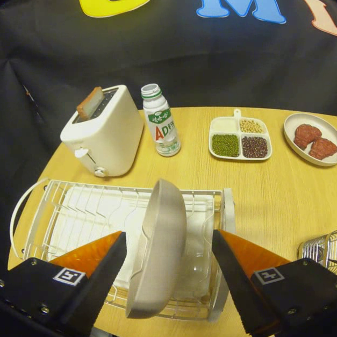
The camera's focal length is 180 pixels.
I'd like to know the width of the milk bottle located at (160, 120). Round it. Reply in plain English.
Probably around 2 inches.
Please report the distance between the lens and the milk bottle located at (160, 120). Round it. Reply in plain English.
It's 13 inches away.
